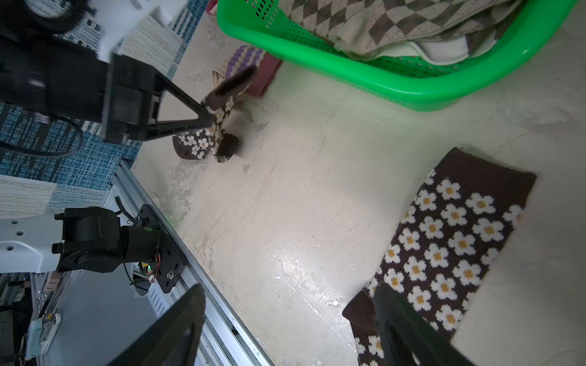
Query: How much more forward travel do the fingers need to be level with the dark brown daisy sock near column 462, row 215?
Result: About 10.4 centimetres.
Query: Would you need to slide right to line up with the dark brown daisy sock near column 462, row 215?
Result: Yep.
Query: From the tips of the fingers, how far forward along the approach axis is the green basket near column 422, row 85?
Result: About 10.4 centimetres.
Query: in gripper frame, up/down to the green basket near column 422, row 85?
Result: Up: 7.9 centimetres.
Query: left/right distance from the fingertips to the green basket near column 422, row 85
Result: Right: 9.7 centimetres.
